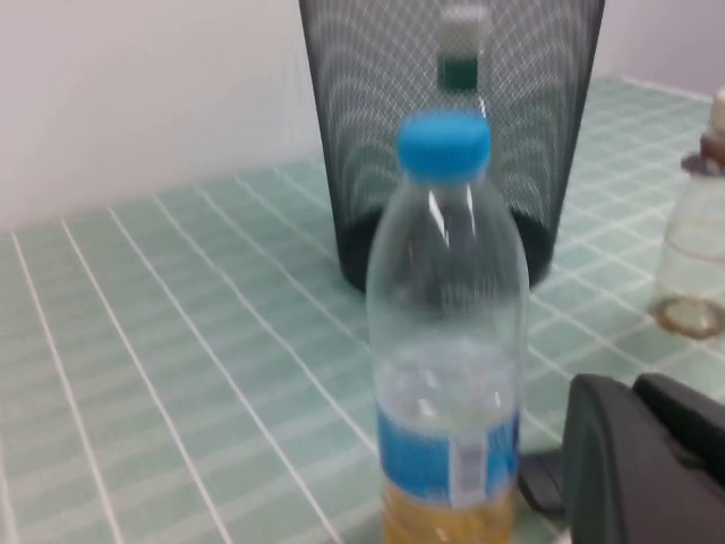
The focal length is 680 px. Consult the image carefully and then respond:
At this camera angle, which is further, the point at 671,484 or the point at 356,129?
the point at 356,129

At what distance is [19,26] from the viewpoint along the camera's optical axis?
24.41 inches

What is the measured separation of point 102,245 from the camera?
0.65m

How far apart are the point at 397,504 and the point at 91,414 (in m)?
0.23

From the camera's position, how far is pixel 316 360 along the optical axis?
47.4 centimetres

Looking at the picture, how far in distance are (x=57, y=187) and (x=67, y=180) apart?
0.01m

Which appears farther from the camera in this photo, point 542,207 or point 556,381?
point 542,207

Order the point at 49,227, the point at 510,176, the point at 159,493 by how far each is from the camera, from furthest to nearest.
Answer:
the point at 49,227 > the point at 510,176 > the point at 159,493

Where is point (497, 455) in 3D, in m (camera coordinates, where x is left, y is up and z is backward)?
(-0.056, -0.070, -0.277)

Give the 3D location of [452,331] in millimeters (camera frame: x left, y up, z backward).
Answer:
(-35, -18, -251)

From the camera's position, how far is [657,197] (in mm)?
645

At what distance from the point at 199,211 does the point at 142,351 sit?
237 mm

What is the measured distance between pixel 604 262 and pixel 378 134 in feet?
0.71

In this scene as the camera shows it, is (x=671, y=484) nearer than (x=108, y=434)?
Yes

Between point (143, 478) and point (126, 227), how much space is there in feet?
1.15

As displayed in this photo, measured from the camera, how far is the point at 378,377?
0.896ft

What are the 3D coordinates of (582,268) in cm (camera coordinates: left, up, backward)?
(-18.1, 1.1, -55.1)

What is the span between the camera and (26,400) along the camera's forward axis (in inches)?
17.98

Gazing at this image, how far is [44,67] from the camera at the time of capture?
0.65 m

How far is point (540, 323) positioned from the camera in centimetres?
49.2

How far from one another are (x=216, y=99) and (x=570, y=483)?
2.281ft

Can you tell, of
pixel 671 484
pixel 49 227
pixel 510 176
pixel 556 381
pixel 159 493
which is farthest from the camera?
pixel 49 227

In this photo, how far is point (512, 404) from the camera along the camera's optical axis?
0.888 ft
